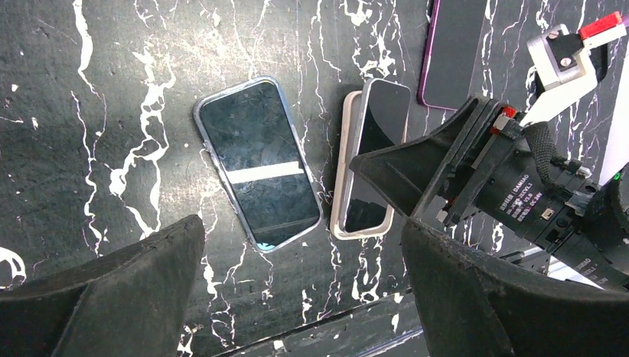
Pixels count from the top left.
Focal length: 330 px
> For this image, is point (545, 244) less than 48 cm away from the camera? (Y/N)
Y
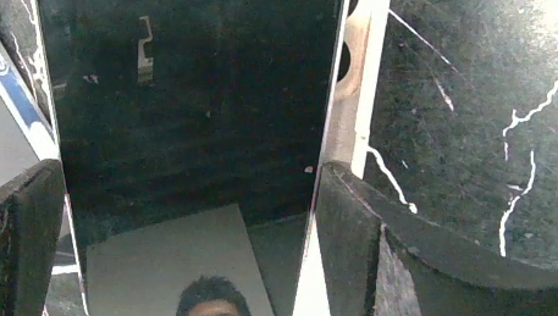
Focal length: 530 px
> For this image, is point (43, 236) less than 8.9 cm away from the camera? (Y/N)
N
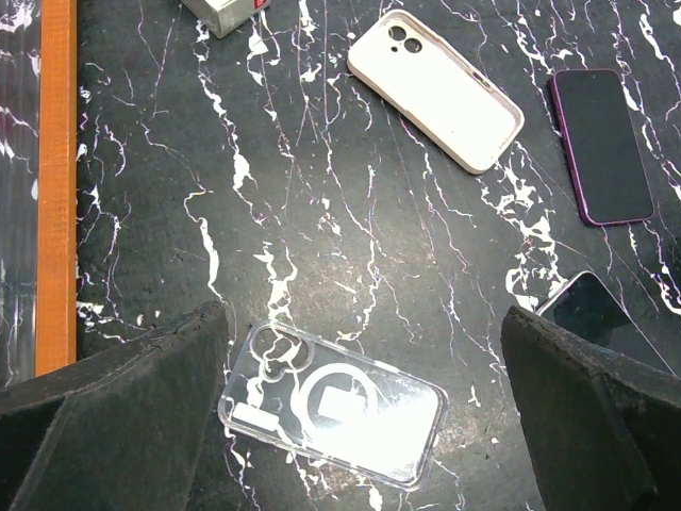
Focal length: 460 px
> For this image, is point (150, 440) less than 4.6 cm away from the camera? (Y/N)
N
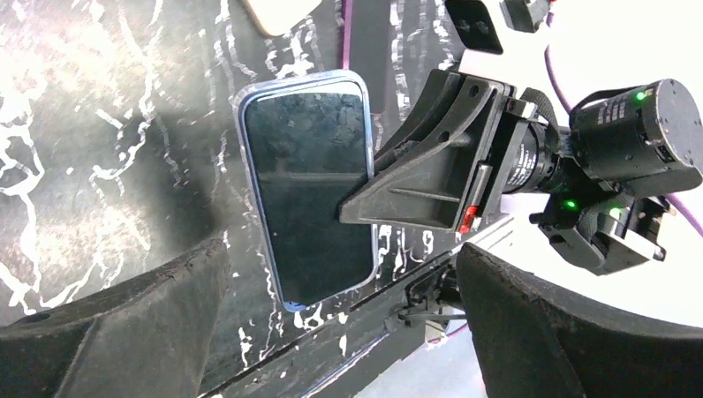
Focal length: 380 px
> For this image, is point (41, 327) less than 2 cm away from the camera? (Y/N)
N
